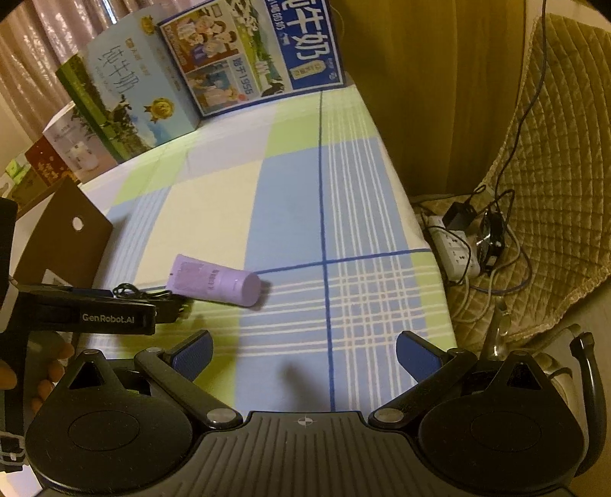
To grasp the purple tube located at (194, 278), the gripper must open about 0.031 metres.
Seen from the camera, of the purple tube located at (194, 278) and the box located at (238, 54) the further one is the box.
